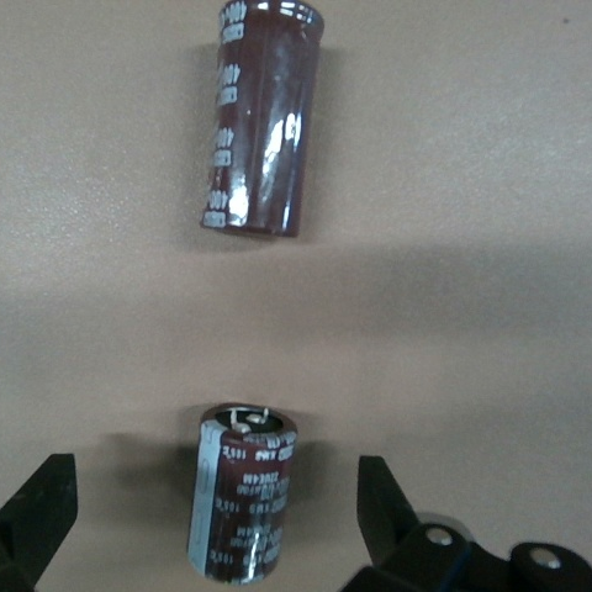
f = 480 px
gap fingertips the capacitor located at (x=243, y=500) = 0.029 m.
